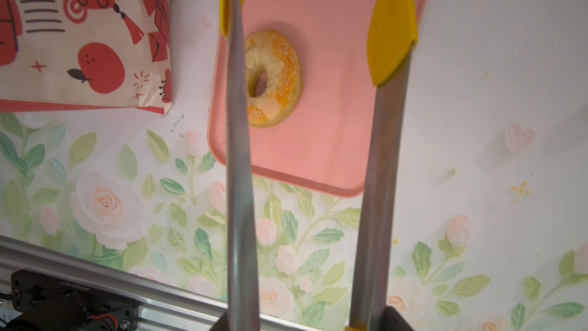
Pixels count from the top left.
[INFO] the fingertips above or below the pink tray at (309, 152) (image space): Below.
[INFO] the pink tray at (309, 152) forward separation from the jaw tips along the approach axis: 21.6 centimetres.
